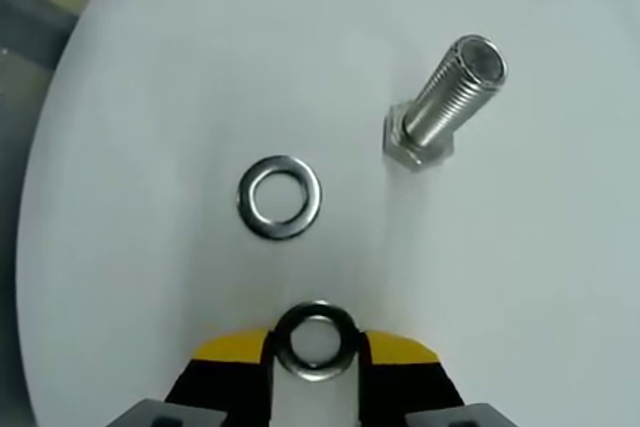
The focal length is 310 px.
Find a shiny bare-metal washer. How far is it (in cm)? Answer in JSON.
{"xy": [268, 228], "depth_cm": 13.0}
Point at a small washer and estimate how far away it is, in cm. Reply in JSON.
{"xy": [311, 371], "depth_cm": 11.9}
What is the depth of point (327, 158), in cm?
13.6
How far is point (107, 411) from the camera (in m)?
0.116
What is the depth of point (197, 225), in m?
0.132
